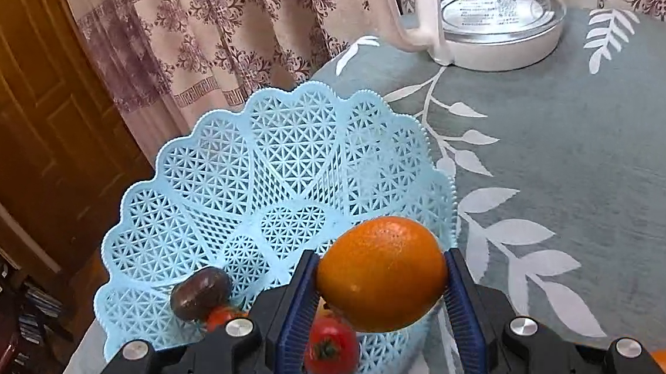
Judging by the image, how wide do you think the small orange located at <382, 275> is? Use a full sentence.
Answer: The width of the small orange located at <382, 275> is 4cm.
Which has the lower depth value, the light blue lattice basket or the brown fruit located at <200, 293>? Use a full sentence.
Answer: Between the light blue lattice basket and the brown fruit located at <200, 293>, the one closer to the camera is the brown fruit.
If I drew a straight line from the brown fruit located at <200, 293> to the light blue lattice basket located at <265, 183>, how long would it be? Use a full sentence.
Answer: A string stretched from the brown fruit located at <200, 293> to the light blue lattice basket located at <265, 183> would measure 10cm.
Estimate how far from the lens the small orange located at <382, 275> is. Use a full sentence.
Answer: The small orange located at <382, 275> appears at a camera distance of 10cm.
